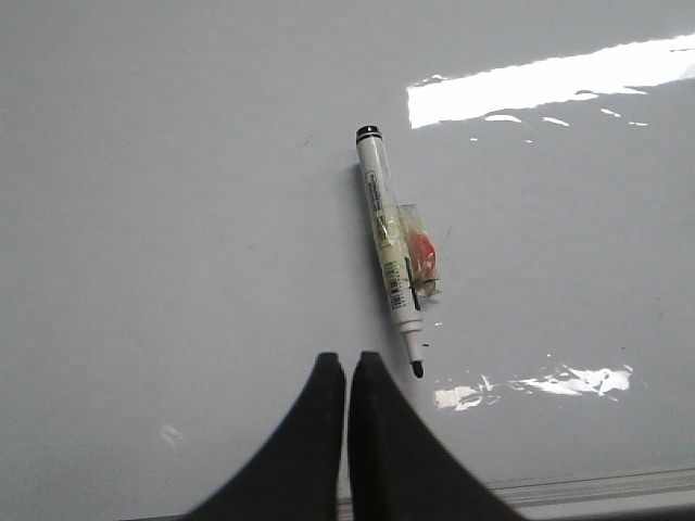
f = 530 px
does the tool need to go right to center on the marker yep
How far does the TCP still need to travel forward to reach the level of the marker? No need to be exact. approx. 16 centimetres
